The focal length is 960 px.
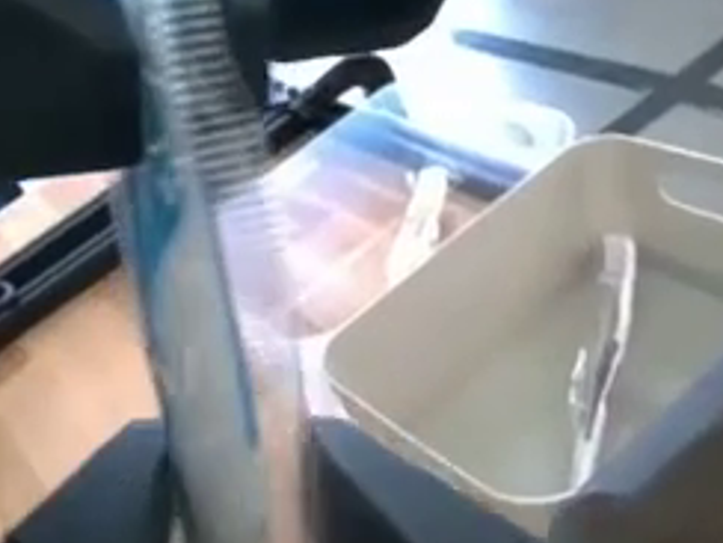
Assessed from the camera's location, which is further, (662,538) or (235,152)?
(662,538)

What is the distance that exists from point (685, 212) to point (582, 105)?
1.693 meters

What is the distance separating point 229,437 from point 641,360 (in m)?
0.418

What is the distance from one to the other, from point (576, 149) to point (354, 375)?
0.157 m

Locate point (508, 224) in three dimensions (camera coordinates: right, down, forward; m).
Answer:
(0.067, -0.022, 0.487)

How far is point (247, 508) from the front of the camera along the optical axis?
0.307 ft

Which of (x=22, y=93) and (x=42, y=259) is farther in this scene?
(x=42, y=259)

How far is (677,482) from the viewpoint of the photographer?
1.276 feet

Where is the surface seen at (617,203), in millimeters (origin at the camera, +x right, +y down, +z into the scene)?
(121, -33, 508)

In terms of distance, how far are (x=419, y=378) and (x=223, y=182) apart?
1.301 feet

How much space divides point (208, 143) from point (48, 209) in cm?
71.4

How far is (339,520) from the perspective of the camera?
92 mm

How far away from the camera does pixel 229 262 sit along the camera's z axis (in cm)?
9.0

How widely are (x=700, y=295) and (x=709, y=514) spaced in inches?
4.85

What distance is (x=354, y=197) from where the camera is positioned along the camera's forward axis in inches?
26.07

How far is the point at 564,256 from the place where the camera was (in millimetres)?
517

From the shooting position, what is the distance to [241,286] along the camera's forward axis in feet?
0.298

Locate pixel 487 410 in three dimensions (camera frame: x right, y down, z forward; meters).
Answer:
(0.058, 0.068, 0.492)

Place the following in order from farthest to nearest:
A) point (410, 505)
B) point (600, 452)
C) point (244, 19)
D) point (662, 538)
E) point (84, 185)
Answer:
point (84, 185)
point (600, 452)
point (662, 538)
point (244, 19)
point (410, 505)

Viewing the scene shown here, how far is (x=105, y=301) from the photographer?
0.663 metres

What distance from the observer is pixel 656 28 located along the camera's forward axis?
7.423ft

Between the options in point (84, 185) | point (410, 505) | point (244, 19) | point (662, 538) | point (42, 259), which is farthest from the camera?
point (84, 185)

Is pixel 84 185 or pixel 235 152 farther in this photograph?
pixel 84 185
